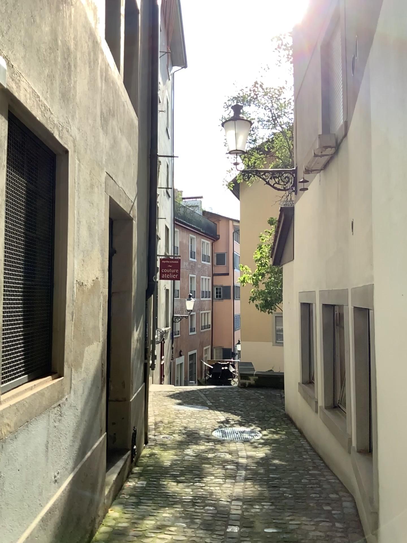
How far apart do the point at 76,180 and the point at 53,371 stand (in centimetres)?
116

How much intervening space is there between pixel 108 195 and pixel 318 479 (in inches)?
129

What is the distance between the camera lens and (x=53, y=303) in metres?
2.53

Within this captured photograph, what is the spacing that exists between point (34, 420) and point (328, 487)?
3.03 meters

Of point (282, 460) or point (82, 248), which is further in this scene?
point (282, 460)

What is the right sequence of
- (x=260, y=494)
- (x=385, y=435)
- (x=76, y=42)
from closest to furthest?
1. (x=385, y=435)
2. (x=76, y=42)
3. (x=260, y=494)

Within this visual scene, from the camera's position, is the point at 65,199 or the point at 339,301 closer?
the point at 65,199

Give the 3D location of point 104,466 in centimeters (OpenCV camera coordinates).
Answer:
(-79, 155, 357)

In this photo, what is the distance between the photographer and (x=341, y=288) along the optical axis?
4.08 m

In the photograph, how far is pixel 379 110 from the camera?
231cm

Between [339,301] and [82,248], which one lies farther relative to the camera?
[339,301]

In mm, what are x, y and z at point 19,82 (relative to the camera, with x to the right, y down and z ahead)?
(-801, -808, 1955)

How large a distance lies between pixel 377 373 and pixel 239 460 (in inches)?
120

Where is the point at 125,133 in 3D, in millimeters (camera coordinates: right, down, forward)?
(-772, -1327, 4406)

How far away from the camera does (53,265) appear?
8.35ft

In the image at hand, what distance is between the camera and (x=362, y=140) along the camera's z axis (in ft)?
10.4

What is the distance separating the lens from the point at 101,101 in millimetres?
3551

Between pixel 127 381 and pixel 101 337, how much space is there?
1.46m

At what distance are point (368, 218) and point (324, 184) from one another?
224 cm

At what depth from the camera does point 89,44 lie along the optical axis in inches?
126

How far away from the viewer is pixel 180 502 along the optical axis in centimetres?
374

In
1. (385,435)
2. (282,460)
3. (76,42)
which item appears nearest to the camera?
(385,435)

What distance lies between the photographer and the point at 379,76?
2.27 m
